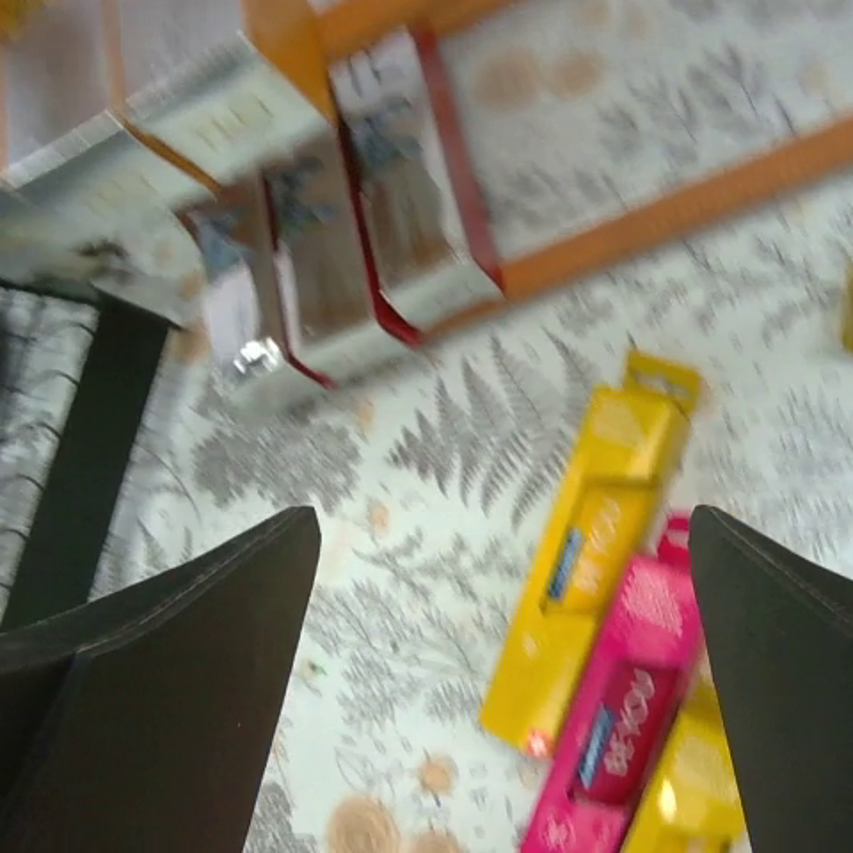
lateral move to align with the silver-and-gold toothpaste carton located at (219, 79) (centimetres; count left as positive) = 8.0
lateral move to align with the yellow carton located at (635, 427) (centimetres; positive means left) = -5.5
forward distance from the gripper tips along the approach axis to the yellow carton located at (635, 427) (centimetres) = 11.3
the silver-and-gold toothpaste carton located at (219, 79) depth along approach from the fingertips (centimetres) = 11.9
